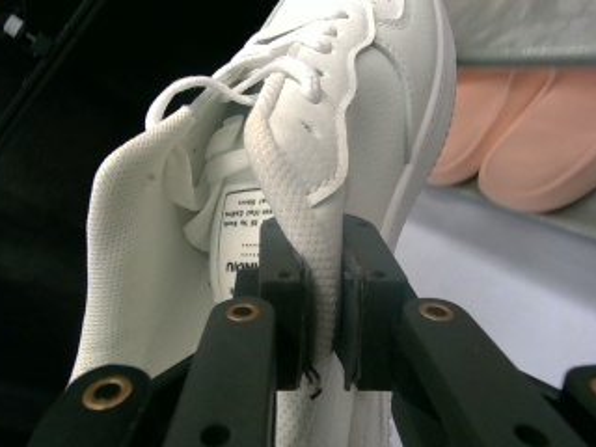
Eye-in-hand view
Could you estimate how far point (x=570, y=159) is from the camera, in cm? 31.6 cm
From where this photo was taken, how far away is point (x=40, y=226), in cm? 109.7 cm
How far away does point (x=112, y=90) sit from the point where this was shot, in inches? 43.3 in
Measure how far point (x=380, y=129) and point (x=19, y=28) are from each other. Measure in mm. 1128 mm
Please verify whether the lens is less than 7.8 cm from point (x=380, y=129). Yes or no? No
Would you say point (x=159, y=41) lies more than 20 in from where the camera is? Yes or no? Yes
